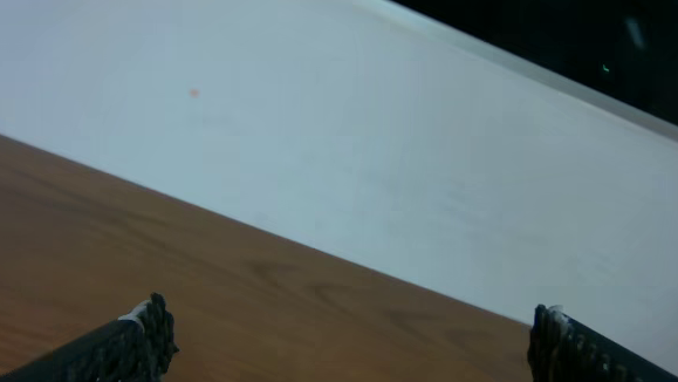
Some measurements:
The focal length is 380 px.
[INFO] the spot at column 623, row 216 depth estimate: 56.1cm.
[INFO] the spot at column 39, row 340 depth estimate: 31.7cm.
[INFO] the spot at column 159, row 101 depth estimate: 55.3cm.
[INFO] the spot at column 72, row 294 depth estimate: 36.8cm.
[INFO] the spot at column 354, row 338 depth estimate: 45.5cm.
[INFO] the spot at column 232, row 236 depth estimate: 55.9cm.
